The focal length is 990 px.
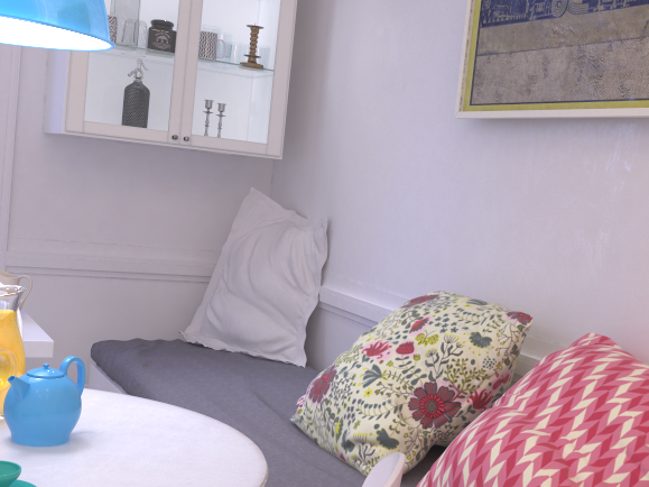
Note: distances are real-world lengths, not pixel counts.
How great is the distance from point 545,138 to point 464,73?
384mm

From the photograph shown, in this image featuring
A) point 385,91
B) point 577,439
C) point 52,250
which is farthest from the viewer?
point 52,250

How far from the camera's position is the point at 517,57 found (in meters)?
2.63

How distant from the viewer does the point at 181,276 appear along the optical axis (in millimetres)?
4194

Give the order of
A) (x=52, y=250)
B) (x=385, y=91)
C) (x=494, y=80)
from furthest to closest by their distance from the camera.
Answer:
(x=52, y=250) → (x=385, y=91) → (x=494, y=80)

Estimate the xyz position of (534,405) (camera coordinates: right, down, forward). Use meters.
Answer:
(0.43, 0.33, 2.00)

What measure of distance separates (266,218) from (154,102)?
2.22ft

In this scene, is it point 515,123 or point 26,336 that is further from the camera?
point 26,336

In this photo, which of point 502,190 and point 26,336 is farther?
point 26,336

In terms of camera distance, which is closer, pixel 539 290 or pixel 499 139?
pixel 539 290

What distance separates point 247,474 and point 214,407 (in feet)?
3.61

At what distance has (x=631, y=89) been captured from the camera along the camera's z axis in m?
2.21

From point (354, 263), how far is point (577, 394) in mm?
1684

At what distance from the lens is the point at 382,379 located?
96.1 inches

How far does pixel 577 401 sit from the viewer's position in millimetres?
1934

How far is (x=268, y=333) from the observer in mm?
3780

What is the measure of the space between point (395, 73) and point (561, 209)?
1060mm

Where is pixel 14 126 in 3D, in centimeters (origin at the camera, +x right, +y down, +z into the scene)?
(-115, -44, 387)

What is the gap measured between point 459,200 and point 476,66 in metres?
0.40

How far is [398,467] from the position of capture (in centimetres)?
120

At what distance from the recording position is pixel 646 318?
7.24 ft

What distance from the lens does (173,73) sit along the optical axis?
3.71 meters

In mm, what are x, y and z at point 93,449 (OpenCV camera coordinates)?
(-432, 388, 1909)
